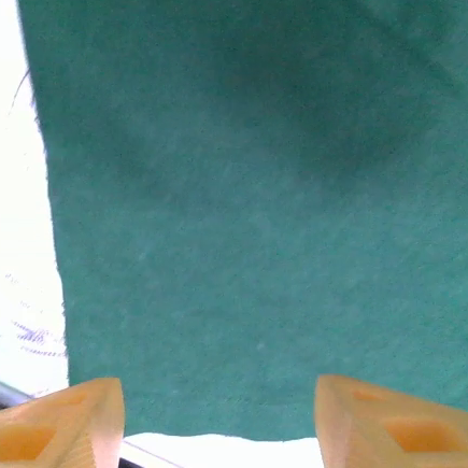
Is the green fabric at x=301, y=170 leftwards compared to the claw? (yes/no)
no

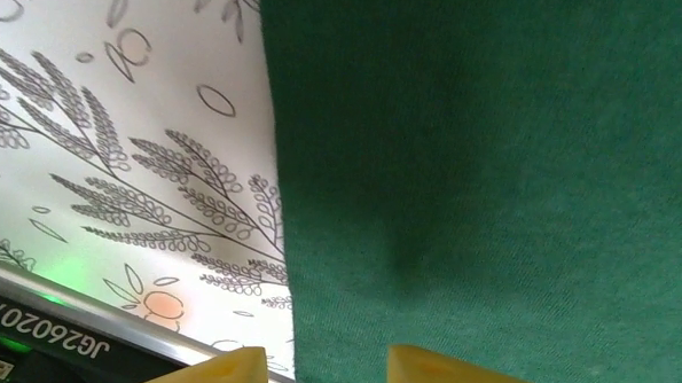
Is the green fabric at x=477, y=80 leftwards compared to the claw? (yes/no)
no

